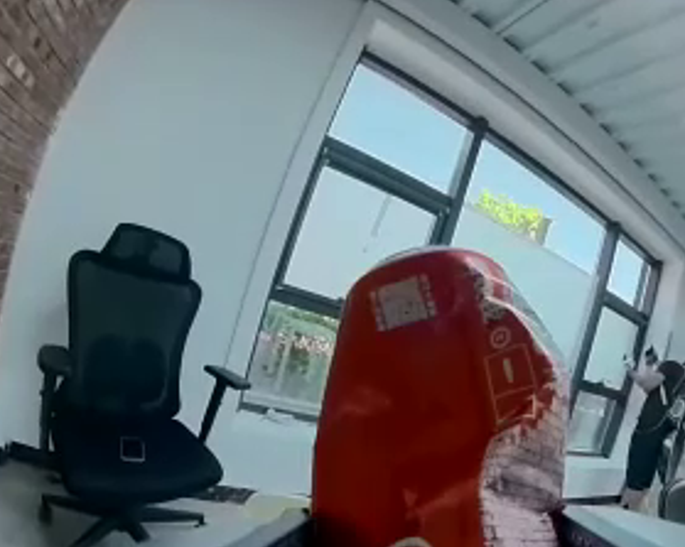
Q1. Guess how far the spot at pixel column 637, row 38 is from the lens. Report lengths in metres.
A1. From the lens, the spot at pixel column 637, row 38 is about 1.464 metres away.

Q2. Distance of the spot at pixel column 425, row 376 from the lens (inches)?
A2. Looking through the camera, the spot at pixel column 425, row 376 is about 3.1 inches away.

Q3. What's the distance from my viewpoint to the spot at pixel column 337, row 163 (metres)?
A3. Looking through the camera, the spot at pixel column 337, row 163 is about 2.114 metres away.

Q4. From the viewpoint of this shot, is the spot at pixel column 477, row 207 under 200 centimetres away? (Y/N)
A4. N

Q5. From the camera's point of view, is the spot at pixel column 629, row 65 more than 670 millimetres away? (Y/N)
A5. Y

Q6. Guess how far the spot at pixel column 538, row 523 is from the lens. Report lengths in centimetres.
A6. In this image, the depth of the spot at pixel column 538, row 523 is roughly 5.9 centimetres.

